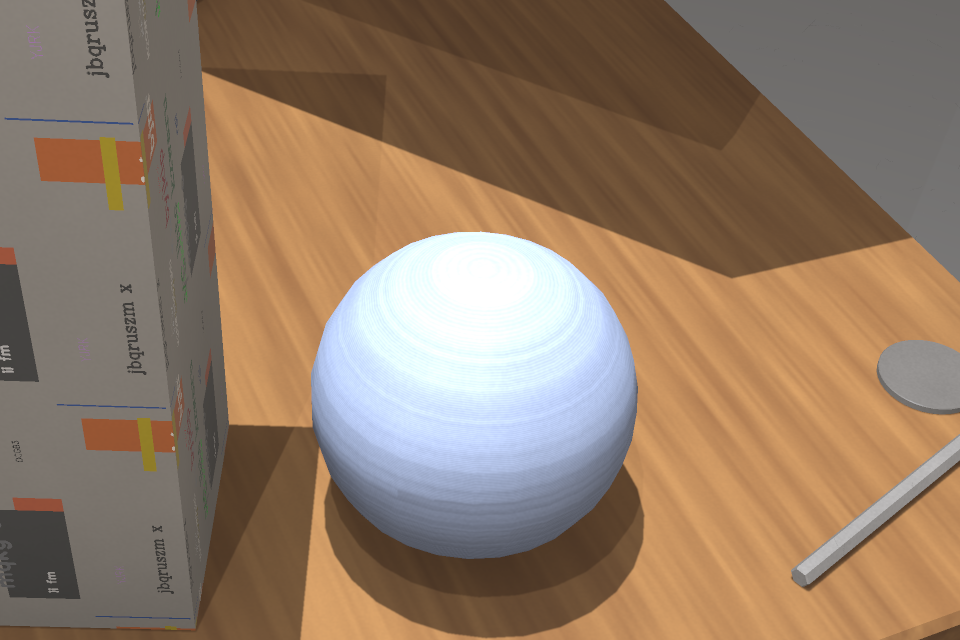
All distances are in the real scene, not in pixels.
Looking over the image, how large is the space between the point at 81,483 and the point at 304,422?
81 mm

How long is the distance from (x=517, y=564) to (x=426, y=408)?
2.28 inches

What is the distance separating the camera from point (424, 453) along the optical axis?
0.892ft

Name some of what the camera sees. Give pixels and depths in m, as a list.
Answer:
- coin (922,375): 0.362 m

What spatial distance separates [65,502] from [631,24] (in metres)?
0.286

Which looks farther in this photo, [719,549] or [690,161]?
[690,161]

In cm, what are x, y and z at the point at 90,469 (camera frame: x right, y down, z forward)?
(-6.9, 2.7, 26.3)

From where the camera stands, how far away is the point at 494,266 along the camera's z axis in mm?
281

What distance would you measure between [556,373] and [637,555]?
0.062m

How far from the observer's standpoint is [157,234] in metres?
0.235

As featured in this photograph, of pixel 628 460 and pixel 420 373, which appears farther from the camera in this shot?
pixel 628 460

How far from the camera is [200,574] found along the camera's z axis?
0.979 feet

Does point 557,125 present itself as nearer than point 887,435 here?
No

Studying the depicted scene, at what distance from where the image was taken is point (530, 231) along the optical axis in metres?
0.401

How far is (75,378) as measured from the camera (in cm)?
24.9

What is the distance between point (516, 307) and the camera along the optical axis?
27.5 cm

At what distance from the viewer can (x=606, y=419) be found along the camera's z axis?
28.1cm

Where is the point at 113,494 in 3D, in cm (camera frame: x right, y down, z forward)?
(-6.6, 3.2, 26.8)
